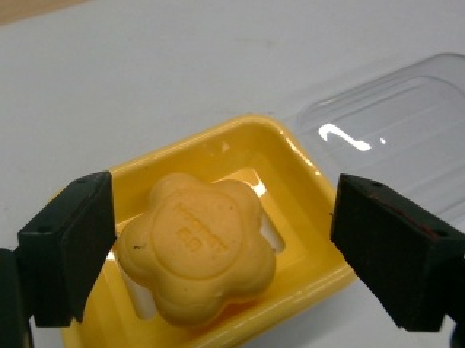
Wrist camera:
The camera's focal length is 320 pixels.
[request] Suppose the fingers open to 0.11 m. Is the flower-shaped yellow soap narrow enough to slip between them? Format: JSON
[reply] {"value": true}
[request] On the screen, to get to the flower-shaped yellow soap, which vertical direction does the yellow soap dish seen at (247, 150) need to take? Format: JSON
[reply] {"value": "down"}
